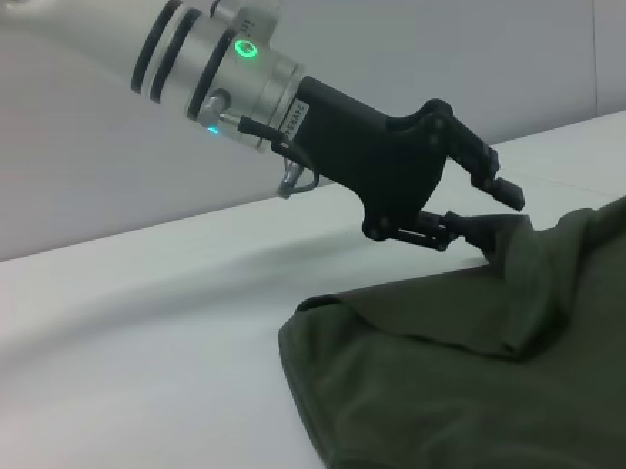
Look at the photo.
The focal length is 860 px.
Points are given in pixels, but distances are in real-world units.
The distance of point (180,458) from point (528,207) is about 0.388 meters.
Of point (146,448) and point (293,150), the one farther from the camera is point (293,150).
From the viewpoint of this photo, point (394,247) is 0.649 meters away.
Looking through the camera, point (180,458) is about 0.411 meters away.
Comparing point (334,136) and point (528,207), the smaller distance from the camera belongs to point (334,136).
